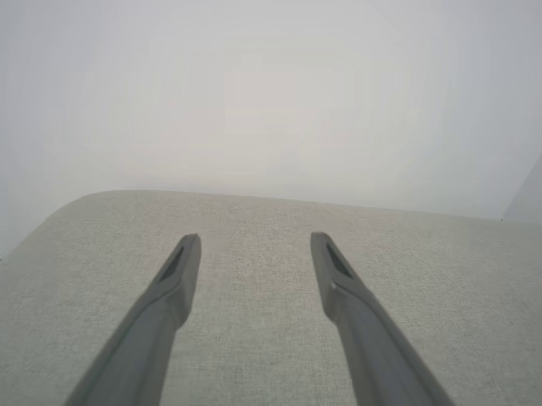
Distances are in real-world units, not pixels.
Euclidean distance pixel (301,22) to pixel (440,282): 44.8cm
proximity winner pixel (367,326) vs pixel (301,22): Pixel (367,326)
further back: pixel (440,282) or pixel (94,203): Pixel (94,203)
